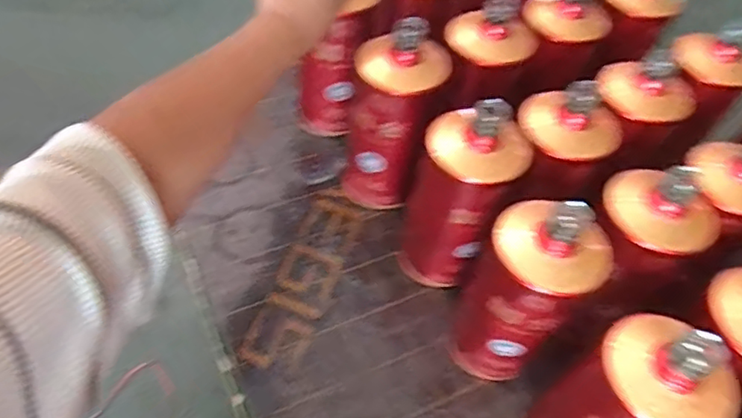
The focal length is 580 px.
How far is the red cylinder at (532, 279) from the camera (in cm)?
47.1
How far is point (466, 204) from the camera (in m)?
0.49
